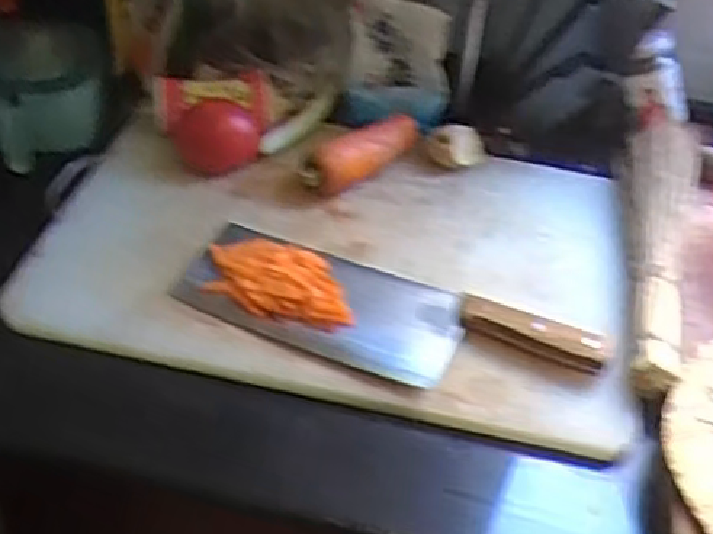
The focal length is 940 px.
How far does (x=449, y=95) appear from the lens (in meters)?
0.954

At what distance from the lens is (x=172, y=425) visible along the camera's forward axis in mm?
686

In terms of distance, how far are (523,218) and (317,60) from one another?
300mm

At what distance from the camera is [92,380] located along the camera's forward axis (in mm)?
709

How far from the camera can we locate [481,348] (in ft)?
2.400

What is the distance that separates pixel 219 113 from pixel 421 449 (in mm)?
383

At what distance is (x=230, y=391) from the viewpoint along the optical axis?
2.331 ft

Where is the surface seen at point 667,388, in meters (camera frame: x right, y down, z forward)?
(0.232, 0.091, 0.698)

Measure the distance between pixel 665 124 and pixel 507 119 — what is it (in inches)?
6.40

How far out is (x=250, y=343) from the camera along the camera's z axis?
0.723m

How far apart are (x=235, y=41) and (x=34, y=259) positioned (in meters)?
0.314

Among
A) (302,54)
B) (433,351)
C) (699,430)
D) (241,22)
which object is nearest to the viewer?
(699,430)

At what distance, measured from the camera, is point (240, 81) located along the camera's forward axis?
928 mm

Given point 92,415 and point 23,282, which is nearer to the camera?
point 92,415

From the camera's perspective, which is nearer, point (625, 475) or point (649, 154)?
point (625, 475)

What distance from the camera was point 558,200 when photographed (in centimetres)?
90.3

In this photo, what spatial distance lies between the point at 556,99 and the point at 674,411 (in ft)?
1.259

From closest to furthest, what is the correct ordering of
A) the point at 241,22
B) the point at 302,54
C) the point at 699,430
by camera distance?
the point at 699,430 → the point at 241,22 → the point at 302,54

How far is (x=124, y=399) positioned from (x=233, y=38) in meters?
0.408

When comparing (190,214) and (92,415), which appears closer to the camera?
(92,415)

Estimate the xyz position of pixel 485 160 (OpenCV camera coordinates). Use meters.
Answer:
(0.128, -0.105, 0.925)

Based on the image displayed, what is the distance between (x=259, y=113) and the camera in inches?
36.25

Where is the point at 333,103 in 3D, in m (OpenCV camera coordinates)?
(-0.024, -0.166, 0.954)
